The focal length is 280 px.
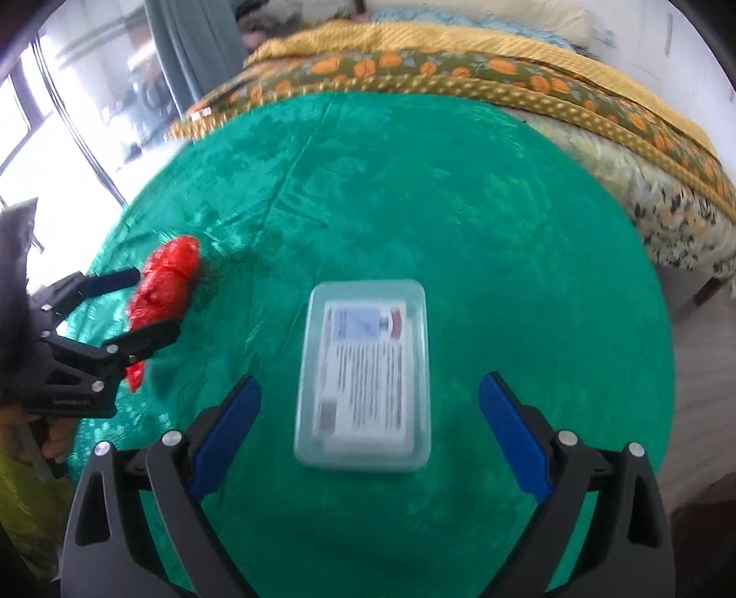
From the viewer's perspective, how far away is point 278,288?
0.605 ft

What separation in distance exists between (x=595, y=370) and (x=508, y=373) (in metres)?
0.067

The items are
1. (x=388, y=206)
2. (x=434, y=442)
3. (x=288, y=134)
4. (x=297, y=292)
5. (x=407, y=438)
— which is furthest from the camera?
(x=288, y=134)

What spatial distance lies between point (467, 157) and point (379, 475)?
0.905 feet

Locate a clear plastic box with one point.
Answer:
(368, 368)

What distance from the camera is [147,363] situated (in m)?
0.166

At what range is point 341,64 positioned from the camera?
33.9 cm

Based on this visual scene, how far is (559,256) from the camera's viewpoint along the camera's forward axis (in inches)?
6.95

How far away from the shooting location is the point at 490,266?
178mm

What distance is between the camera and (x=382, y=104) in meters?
0.316

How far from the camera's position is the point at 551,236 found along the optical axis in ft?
0.612

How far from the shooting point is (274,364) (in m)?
0.158

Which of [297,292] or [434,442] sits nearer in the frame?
[434,442]

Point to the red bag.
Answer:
(166, 280)

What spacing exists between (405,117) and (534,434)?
34.7cm

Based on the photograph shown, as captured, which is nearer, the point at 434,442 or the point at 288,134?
the point at 434,442

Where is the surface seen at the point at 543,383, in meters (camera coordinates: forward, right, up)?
(0.136, 0.102, -0.046)

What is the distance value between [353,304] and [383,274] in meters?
0.052

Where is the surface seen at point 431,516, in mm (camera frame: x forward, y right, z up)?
(110, 32, -108)
